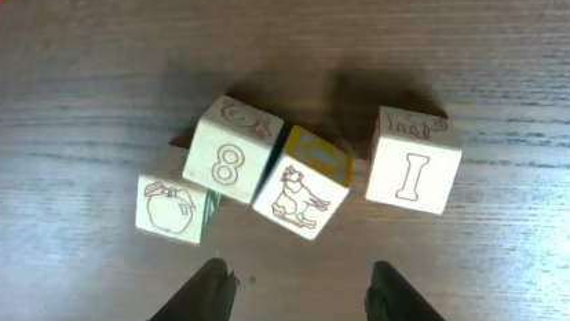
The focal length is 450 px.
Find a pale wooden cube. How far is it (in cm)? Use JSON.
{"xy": [304, 190], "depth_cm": 17.8}
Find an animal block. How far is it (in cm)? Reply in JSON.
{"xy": [237, 128], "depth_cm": 17.6}
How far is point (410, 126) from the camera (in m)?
0.17
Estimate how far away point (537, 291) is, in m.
0.22
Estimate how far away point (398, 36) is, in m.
0.18
